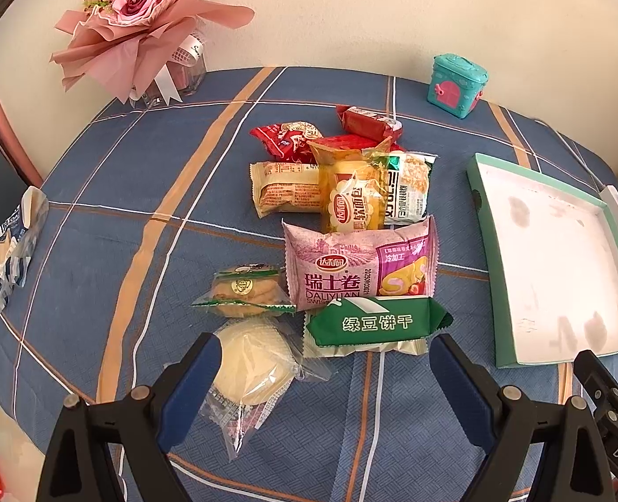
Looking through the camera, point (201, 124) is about 34.5 cm away.
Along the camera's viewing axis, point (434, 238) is 16.8 cm out.
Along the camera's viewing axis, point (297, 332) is 19.2 cm out.
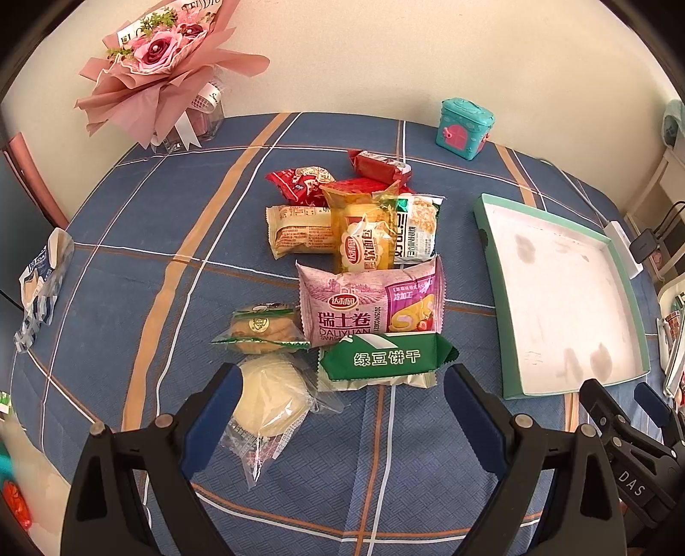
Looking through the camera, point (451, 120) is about 32.0 cm away.
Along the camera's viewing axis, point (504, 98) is 31.8 cm out.
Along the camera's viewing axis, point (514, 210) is 27.4 cm out.
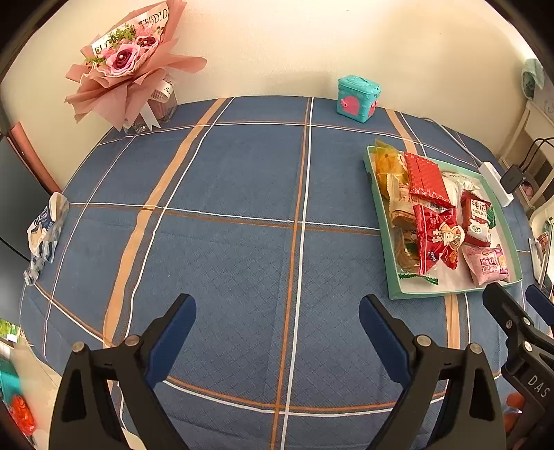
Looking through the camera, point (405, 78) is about 33.9 cm away.
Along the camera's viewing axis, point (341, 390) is 16.3 cm out.
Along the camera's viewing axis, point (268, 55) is 36.3 cm out.
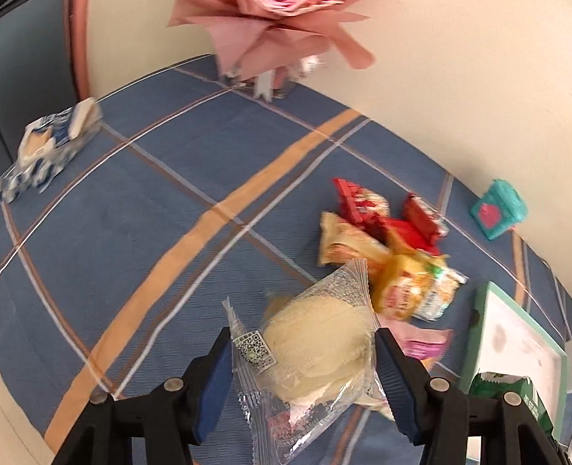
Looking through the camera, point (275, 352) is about 11.4 cm away.
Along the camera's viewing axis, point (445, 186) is 42.6 cm out.
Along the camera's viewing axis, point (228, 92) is 44.8 cm out.
